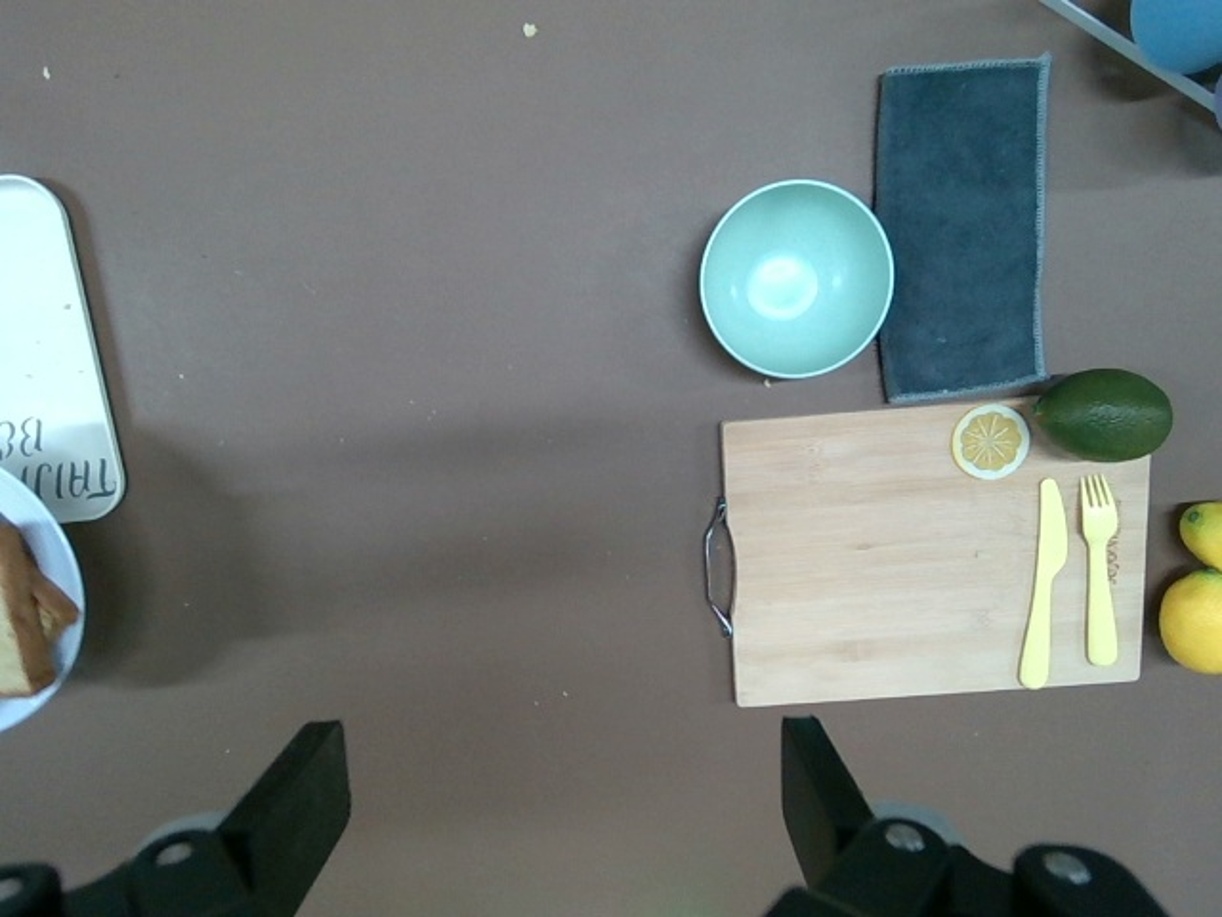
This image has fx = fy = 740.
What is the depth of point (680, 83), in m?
0.534
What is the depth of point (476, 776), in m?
0.632
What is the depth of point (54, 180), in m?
0.551
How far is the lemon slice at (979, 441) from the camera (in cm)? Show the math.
Real size ≈ 6.0 cm
Endpoints: (951, 441), (1030, 441)
Size in pixels = 1030 − 951 = 79 px
Depth = focal length × real size ÷ size in pixels = 740 × 6.0 ÷ 79 = 56.2 cm
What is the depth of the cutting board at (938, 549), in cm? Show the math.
Real size ≈ 32.8 cm
Endpoints: (733, 562), (1145, 537)
Size in pixels = √((1145 − 733)² + (562 − 537)²) = 413 px
Depth = focal length × real size ÷ size in pixels = 740 × 32.8 ÷ 413 = 58.8 cm
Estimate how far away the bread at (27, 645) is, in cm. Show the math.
Real size ≈ 10.0 cm
Endpoints: (27, 553), (27, 696)
Size in pixels = 696 − 553 = 143 px
Depth = focal length × real size ÷ size in pixels = 740 × 10.0 ÷ 143 = 51.7 cm
